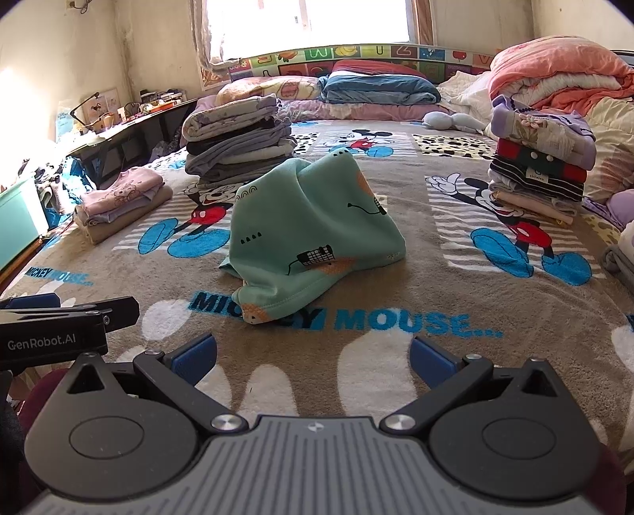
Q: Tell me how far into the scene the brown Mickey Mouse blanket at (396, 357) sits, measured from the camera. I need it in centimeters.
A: Estimated at 26.3 cm.
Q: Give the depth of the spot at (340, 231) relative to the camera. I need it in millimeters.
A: Somewhere near 334 mm.
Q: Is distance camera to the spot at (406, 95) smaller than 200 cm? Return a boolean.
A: true
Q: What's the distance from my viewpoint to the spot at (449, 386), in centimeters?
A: I'd estimate 6.9 cm.
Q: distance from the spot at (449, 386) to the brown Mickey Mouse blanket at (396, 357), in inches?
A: About 8.1 in apart.
